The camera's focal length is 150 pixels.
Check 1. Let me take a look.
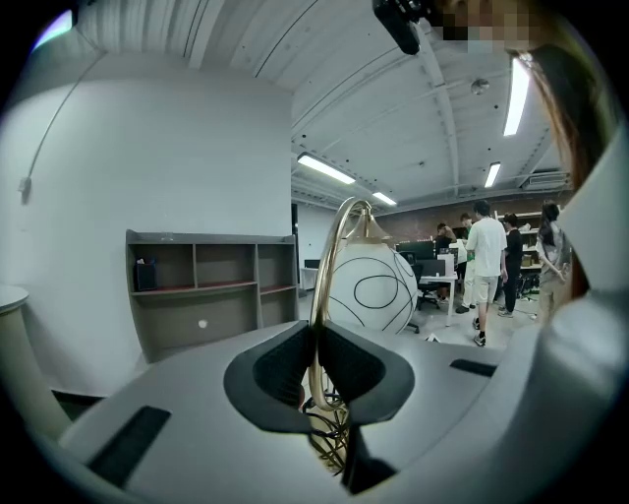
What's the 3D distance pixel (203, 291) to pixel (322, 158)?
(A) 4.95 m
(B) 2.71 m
(B)
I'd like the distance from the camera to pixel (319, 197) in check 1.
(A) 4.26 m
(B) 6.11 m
(A)
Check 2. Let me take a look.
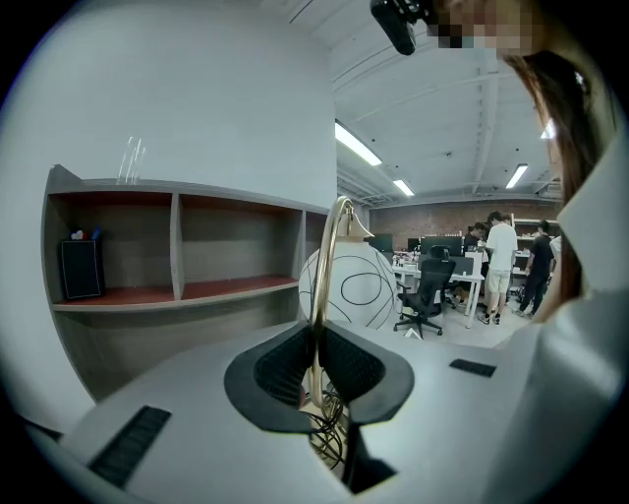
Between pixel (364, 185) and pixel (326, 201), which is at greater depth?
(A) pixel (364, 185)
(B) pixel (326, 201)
(A)
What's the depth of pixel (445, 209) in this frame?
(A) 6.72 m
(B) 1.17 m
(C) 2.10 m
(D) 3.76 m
(D)
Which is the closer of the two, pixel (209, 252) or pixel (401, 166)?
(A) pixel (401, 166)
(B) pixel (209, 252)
(B)
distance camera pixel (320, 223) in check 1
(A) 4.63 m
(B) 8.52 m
(A)
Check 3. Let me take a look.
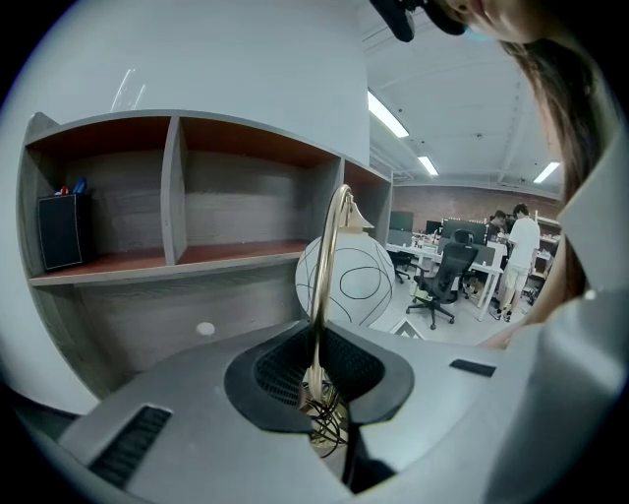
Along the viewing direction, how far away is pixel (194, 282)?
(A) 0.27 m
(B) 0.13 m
(A)
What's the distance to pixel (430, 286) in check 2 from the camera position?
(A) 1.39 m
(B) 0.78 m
(A)
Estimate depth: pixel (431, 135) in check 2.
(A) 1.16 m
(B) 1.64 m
(B)
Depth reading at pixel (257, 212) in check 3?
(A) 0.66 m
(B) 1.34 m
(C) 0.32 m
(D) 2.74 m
(C)
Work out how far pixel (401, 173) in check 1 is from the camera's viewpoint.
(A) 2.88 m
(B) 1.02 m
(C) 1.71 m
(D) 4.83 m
(A)
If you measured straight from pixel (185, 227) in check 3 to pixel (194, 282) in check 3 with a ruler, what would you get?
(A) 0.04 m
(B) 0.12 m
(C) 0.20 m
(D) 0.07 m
(B)
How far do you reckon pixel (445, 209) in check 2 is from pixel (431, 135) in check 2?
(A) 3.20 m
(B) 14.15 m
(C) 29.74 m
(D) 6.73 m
(A)
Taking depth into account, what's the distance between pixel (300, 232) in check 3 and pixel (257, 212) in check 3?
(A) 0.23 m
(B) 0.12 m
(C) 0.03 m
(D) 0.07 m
(B)
